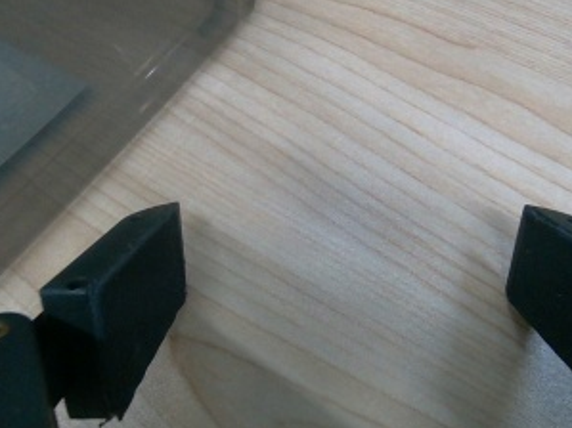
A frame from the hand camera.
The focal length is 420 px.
How far apart, point to point, are pixel (354, 142) and pixel (484, 39), in centimeters?
6.4
How far apart, point to point, are pixel (398, 339) and pixel (81, 184), in centimeters?
9.4
How far apart, point to point, are pixel (20, 111) and pixel (452, 216), in centimeters?
13.2
Pixel (452, 216) nearer to the lens than pixel (484, 39)? Reply YES or NO.
YES
Looking at this photo, would you say pixel (398, 339) is nearer to the camera than pixel (270, 186)? Reply YES or NO.
YES
How far away does pixel (81, 184) sit from the point where this was shot, in centimeters?
11.8
Give me the depth of pixel (354, 142). Measure in centimeters.
12.1
please estimate depth for pixel (20, 111)
Measure in centimeters.
13.1
